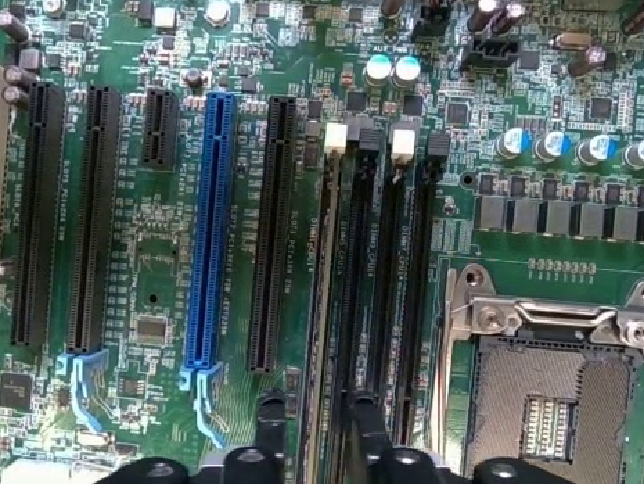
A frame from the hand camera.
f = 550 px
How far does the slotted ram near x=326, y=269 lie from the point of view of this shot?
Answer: about 179 millimetres
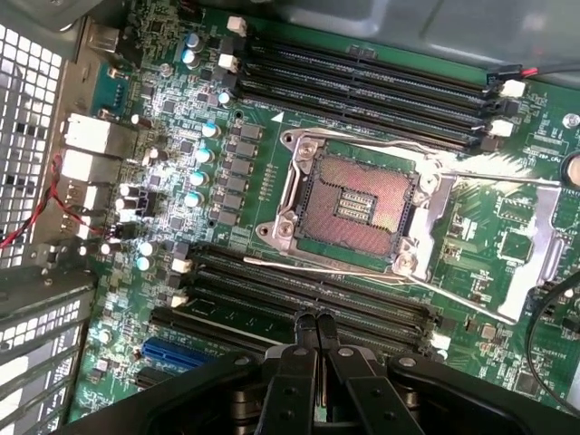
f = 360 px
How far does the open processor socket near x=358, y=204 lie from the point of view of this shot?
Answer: about 203 millimetres
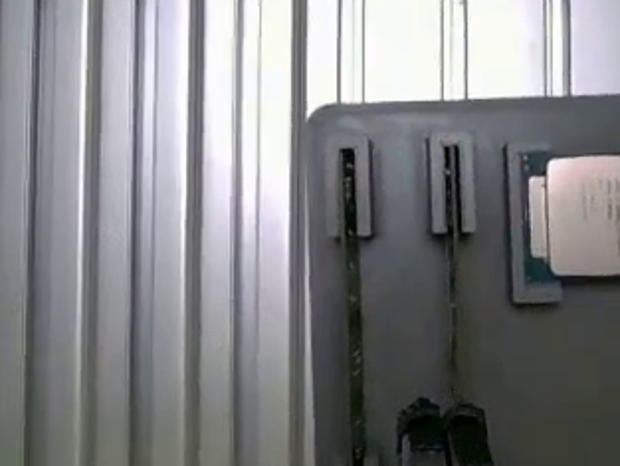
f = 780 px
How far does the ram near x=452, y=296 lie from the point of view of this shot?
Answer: about 281 millimetres
